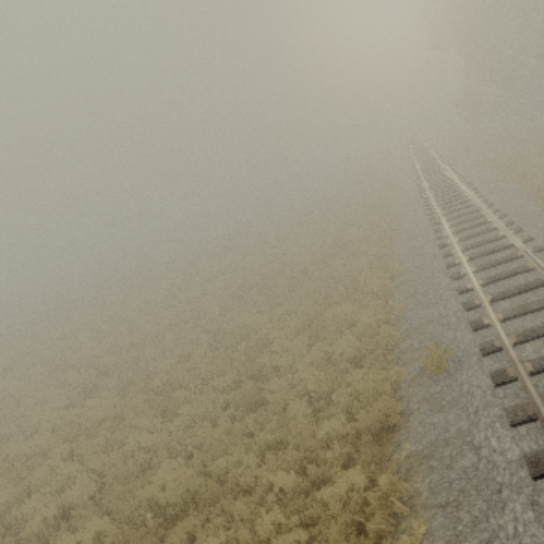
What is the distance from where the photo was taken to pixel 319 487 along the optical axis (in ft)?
31.3

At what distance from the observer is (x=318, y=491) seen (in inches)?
377

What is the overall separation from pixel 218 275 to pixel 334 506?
2343 cm

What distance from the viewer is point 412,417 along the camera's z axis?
9533 mm

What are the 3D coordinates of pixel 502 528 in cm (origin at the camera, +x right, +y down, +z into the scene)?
(258, 287, 615)

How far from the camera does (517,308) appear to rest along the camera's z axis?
11100mm

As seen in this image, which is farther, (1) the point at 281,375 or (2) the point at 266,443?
(1) the point at 281,375

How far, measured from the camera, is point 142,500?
10.9 m

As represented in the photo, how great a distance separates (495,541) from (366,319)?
9003 mm

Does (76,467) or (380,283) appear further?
(380,283)

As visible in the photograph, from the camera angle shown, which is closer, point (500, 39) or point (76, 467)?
point (76, 467)

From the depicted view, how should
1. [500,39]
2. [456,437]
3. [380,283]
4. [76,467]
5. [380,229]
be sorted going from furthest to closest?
[500,39]
[380,229]
[380,283]
[76,467]
[456,437]

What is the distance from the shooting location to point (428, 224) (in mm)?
22221

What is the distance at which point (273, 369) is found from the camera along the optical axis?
1520 centimetres

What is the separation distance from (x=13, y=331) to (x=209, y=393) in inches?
1146

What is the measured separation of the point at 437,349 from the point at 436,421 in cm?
175

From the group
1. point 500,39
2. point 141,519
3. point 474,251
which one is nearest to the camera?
point 141,519

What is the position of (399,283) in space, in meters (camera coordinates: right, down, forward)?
(3.87, 0.34, 17.18)

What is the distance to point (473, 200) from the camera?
901 inches

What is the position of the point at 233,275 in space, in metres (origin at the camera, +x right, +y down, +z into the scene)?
(-1.53, 0.20, 28.45)

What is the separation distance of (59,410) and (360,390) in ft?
37.6
